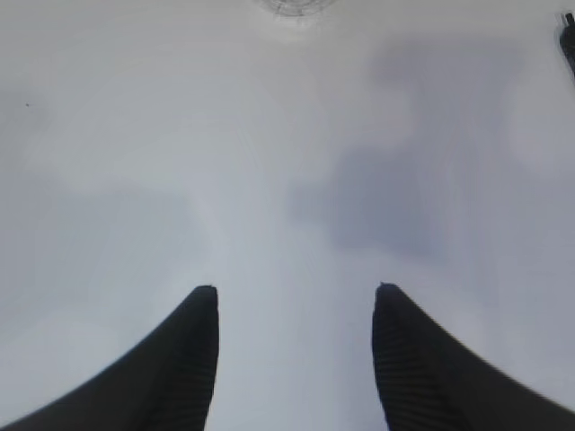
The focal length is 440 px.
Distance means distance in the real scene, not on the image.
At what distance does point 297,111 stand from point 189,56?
0.267 feet

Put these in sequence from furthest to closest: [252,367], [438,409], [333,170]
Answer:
[333,170], [252,367], [438,409]

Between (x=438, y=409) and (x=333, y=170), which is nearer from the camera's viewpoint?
(x=438, y=409)

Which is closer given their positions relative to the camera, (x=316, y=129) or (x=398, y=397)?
(x=398, y=397)

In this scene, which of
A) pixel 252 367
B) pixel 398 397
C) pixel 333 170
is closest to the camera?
pixel 398 397

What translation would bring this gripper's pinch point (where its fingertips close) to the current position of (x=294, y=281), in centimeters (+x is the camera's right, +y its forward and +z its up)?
(0.2, 15.1, -1.8)

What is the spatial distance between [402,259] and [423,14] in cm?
16.8

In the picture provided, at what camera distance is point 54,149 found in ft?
0.922

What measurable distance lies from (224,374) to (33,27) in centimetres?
25.5

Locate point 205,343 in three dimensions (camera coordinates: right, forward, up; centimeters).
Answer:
(-1.9, 10.3, -3.3)

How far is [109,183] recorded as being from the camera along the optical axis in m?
0.279

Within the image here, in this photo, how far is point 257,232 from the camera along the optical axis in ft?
0.907

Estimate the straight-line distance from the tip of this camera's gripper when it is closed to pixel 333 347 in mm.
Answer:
158

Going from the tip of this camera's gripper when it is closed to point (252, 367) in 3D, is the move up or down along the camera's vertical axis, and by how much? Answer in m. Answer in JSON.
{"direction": "down", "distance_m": 0.067}

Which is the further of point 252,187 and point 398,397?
point 252,187

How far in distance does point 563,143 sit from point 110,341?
0.312 meters

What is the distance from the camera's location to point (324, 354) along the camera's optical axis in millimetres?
265

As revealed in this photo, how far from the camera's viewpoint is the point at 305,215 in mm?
279

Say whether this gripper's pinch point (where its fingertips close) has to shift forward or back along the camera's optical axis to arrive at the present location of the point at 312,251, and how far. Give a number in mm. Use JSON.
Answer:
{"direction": "forward", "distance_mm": 155}

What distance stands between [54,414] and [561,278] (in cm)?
29.6

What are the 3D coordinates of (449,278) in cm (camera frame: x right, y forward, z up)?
(10.0, 27.5, -4.8)

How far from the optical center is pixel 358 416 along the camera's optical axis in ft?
0.854

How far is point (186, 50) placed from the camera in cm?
29.6

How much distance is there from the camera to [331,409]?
0.854 feet

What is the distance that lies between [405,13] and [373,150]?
0.330 ft

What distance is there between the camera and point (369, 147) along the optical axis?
28.8 cm

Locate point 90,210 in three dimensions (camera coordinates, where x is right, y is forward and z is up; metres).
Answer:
(-0.122, 0.275, -0.006)
